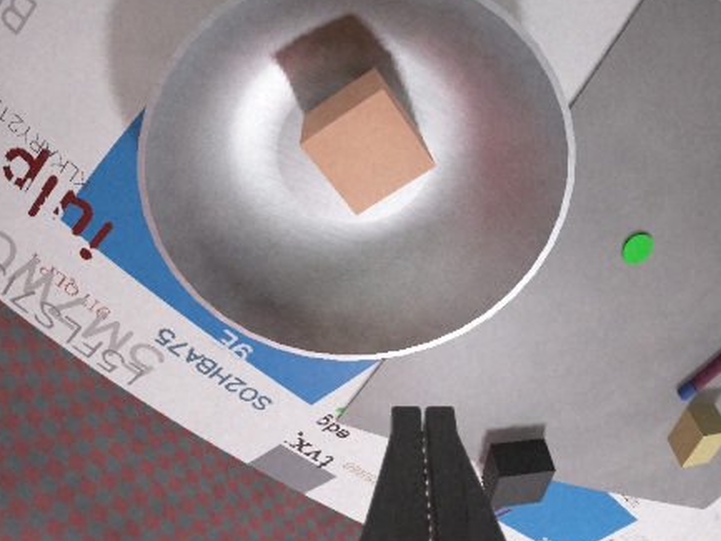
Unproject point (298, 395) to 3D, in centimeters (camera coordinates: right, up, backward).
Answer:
(-3.8, -7.6, -31.6)

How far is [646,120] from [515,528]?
1.236 feet

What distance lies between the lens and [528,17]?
7.83 inches

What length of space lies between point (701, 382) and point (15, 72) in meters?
0.455

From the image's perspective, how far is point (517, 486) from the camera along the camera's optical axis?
1.105 feet

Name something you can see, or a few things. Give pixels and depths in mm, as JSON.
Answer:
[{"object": "bowl", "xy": [290, 220], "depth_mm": 241}, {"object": "block", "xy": [517, 473], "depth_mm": 330}, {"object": "coin", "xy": [636, 248], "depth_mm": 263}, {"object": "cube", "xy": [365, 142], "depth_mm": 185}]

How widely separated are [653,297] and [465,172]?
153 millimetres

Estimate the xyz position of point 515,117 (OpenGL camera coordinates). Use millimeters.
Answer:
(62, 62, -201)

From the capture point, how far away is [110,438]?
0.463 m

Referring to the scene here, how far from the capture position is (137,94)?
0.684ft

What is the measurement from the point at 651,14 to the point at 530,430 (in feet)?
0.898

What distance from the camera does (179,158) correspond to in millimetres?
199

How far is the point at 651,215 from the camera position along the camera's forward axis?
254mm

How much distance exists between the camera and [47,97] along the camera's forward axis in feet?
0.670

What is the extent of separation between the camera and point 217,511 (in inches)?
20.10
